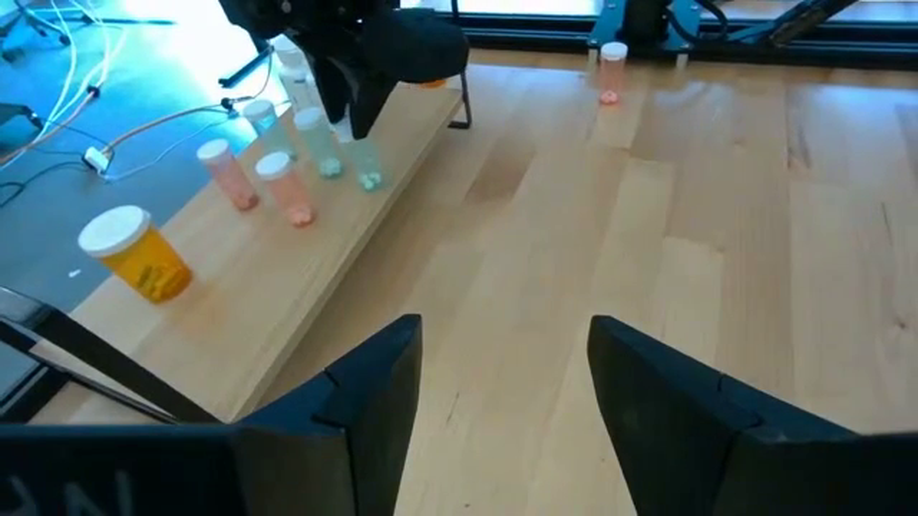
* **fingertip distance (the orange bottle at pixel (x=136, y=255)):** 13.2 inches
